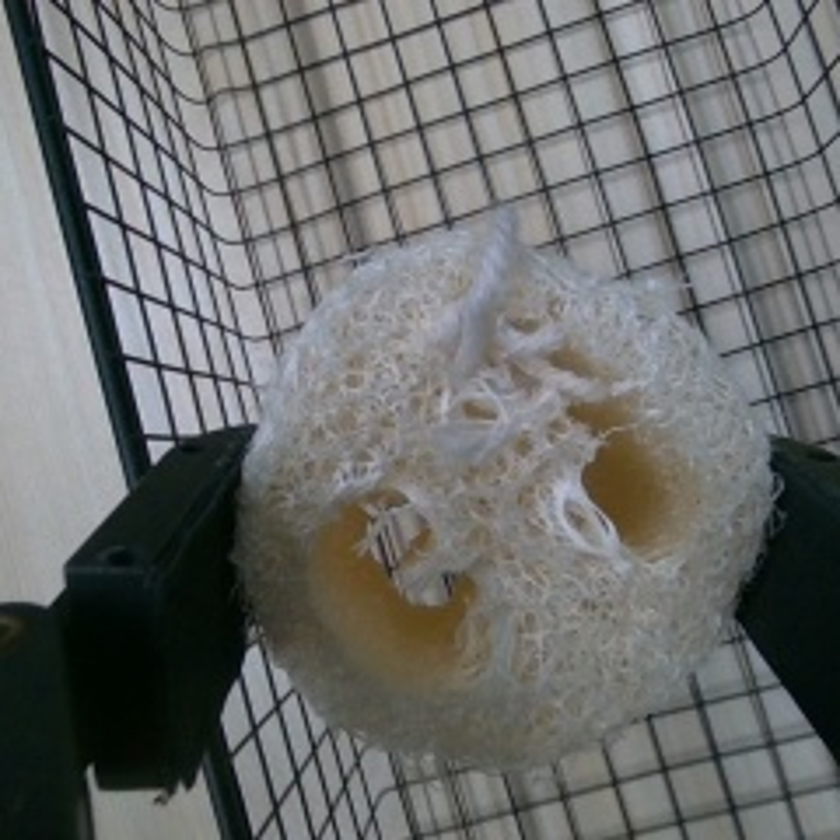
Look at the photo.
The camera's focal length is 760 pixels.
Prompt: In the photo, is the pale loofah sponge right or left of the basket at (813, 155)?
Response: left

Prompt: Is the basket at (813, 155) farther from the camera or closer to it than the pale loofah sponge?
Response: farther

Prompt: Does the pale loofah sponge have a width smaller than 90 mm?
Response: Yes

Prompt: In the image, is the basket at (813, 155) up or down from the pale loofah sponge?
Response: up

